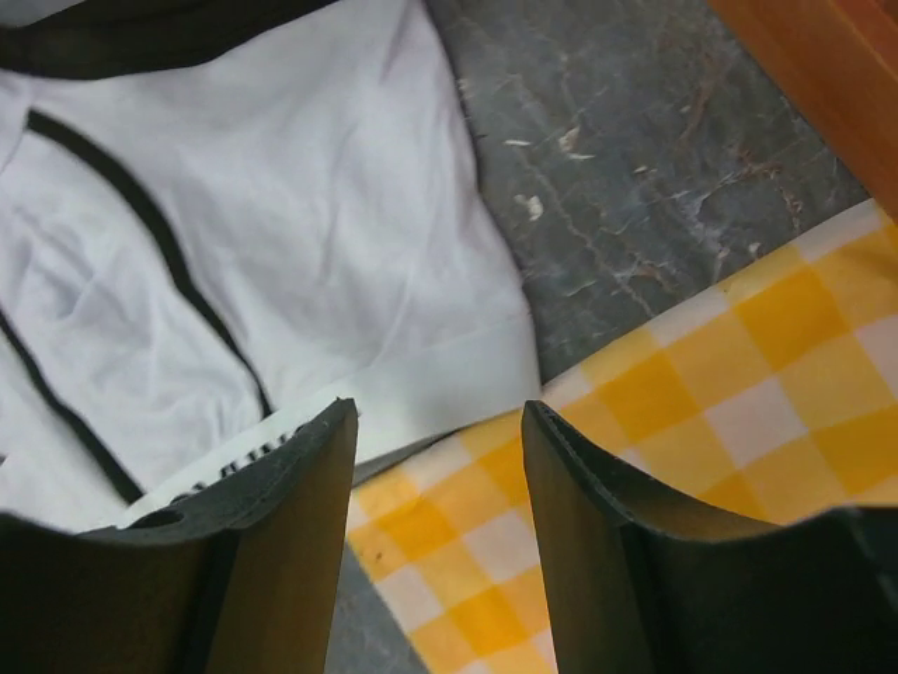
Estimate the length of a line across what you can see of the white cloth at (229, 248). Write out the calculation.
Physical size ≈ 14.9 cm
Edges: (191, 67), (271, 440)
Size in pixels = √((271 - 191)² + (440 - 67)²) = 381 px
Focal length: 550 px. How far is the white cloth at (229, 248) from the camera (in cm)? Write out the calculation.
Depth = focal length · physical size / size in pixels = 550 · 14.9 / 381 = 21.5 cm
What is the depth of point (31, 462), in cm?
26.8
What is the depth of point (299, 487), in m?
0.09
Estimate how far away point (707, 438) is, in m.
0.19
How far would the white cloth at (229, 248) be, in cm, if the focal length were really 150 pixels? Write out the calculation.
Depth = focal length · physical size / size in pixels = 150 · 14.9 / 381 = 5.9 cm
